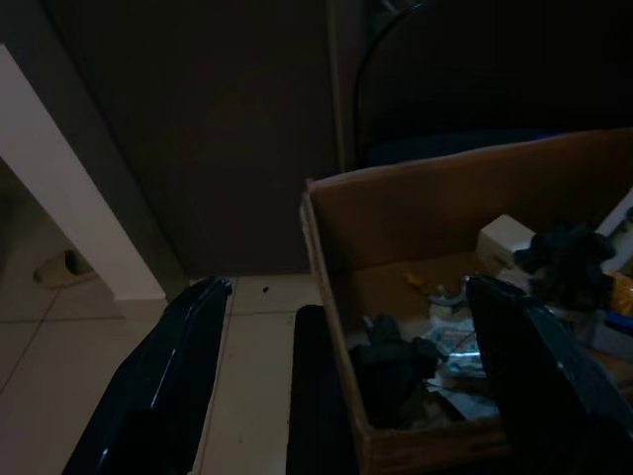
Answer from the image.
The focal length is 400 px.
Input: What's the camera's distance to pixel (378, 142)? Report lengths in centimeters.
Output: 60.1
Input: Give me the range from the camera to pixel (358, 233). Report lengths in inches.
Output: 22.9
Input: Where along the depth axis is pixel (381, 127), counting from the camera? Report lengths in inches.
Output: 23.1
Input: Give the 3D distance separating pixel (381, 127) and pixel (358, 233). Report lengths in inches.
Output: 6.2
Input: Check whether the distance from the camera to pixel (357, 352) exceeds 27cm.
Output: yes
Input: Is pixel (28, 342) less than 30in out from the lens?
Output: no
